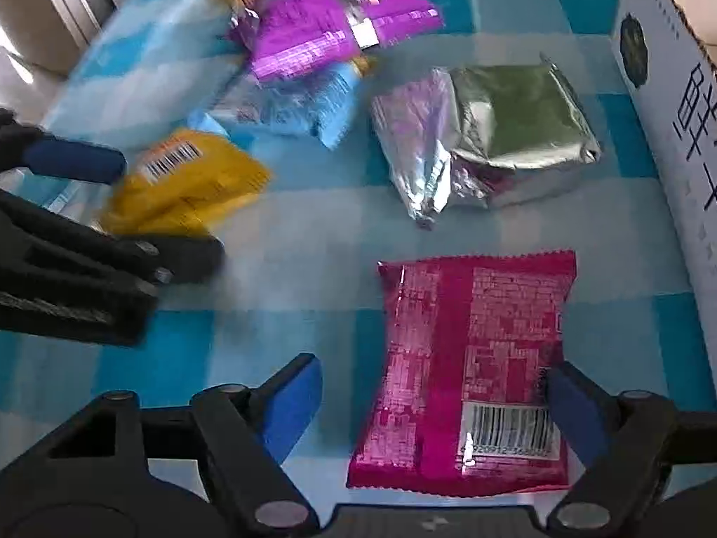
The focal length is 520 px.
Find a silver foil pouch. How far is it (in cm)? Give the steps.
Location: (490, 135)
Edges: (386, 158), (581, 109)
Apparent span = √((581 − 386)² + (158 − 109)²) = 201 px
True span ≈ 8.1 cm
Depth = focal length × true span / apparent span = 520 × 8.1 / 201 = 21.0 cm
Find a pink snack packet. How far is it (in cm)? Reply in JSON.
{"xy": [459, 421], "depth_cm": 15.1}
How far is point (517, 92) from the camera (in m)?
0.207
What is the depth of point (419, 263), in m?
0.180
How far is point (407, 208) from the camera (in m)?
0.194
